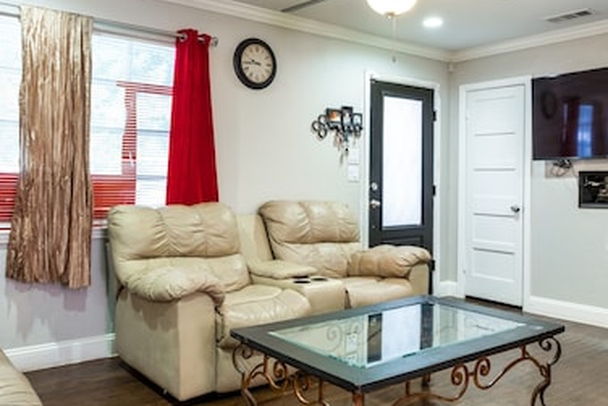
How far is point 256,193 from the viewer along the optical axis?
4496 mm

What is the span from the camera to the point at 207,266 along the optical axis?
3686mm

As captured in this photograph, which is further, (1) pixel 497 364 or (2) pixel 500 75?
(2) pixel 500 75

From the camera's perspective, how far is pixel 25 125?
10.9ft

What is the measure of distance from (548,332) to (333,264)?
1903mm

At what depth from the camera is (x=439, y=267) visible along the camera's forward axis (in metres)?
5.92

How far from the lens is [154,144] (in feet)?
13.0

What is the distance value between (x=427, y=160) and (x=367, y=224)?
105 cm

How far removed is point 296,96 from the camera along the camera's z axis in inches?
186

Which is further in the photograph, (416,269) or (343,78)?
(343,78)

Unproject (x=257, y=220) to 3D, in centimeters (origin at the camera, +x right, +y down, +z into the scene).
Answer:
(-36, 14, 434)

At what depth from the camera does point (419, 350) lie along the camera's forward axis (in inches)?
92.8

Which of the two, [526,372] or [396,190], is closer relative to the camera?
[526,372]

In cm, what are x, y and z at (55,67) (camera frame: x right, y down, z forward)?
(-155, -85, 340)

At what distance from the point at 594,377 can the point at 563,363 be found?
0.89ft

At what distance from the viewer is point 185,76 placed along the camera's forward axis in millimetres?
3968

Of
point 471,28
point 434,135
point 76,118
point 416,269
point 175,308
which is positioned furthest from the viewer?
point 434,135

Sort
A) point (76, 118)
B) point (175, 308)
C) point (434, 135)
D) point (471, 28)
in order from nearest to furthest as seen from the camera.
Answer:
point (175, 308), point (76, 118), point (471, 28), point (434, 135)

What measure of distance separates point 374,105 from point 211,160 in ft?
6.34

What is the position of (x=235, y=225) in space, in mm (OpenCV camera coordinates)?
(-495, 159, 3982)

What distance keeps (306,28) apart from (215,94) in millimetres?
1091

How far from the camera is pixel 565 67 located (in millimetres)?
5105

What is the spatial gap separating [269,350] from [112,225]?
165 cm
